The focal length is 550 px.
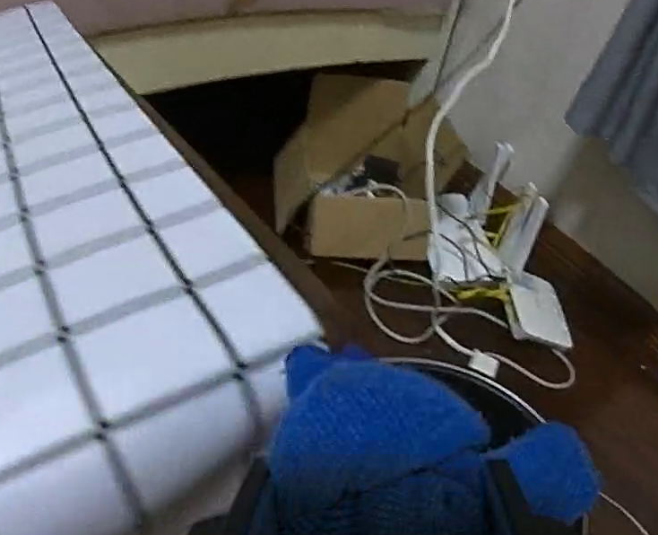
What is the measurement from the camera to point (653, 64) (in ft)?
1.87

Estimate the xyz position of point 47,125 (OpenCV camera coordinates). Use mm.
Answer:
(-154, -81, 266)

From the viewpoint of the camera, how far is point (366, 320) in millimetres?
801

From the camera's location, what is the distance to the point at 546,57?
0.85 meters

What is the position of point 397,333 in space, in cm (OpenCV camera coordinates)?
(9.9, 9.6, 79.1)

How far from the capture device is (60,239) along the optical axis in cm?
19.6

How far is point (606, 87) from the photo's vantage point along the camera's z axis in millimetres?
617

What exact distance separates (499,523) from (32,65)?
39.7 cm

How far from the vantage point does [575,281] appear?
0.91m

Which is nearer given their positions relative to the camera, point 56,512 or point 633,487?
point 56,512

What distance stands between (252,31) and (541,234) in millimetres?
614

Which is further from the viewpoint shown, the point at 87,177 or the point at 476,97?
the point at 476,97

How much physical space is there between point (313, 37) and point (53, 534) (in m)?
0.82

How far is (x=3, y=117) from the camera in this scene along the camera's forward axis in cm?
27.2

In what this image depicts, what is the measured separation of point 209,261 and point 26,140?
5.80 inches

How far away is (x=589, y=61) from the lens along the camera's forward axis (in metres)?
0.79

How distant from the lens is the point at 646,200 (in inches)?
23.65

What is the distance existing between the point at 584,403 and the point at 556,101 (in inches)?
20.17

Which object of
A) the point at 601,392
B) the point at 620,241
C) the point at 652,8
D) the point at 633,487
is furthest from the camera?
the point at 620,241

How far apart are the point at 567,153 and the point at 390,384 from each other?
0.90m

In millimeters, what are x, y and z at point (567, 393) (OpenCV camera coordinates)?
(351, 182, 742)

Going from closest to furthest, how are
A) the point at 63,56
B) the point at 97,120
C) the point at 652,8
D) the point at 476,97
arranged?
the point at 97,120 < the point at 63,56 < the point at 652,8 < the point at 476,97

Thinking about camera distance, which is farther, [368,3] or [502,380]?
[368,3]
